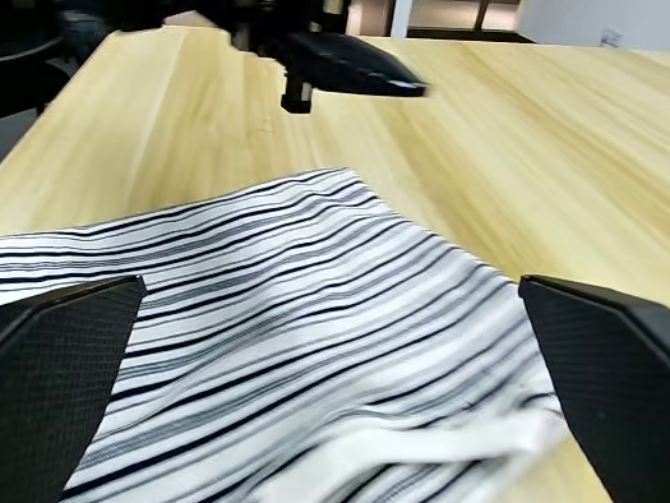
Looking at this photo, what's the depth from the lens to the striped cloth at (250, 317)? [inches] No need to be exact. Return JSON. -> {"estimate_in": 8}
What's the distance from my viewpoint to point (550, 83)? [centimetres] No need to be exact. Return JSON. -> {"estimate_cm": 55}
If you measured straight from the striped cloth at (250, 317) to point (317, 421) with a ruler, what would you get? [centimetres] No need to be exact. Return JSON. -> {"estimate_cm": 7}
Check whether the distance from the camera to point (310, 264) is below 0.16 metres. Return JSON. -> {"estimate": false}
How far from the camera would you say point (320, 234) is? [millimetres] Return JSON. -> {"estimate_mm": 259}
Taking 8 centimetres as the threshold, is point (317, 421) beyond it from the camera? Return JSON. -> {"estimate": true}
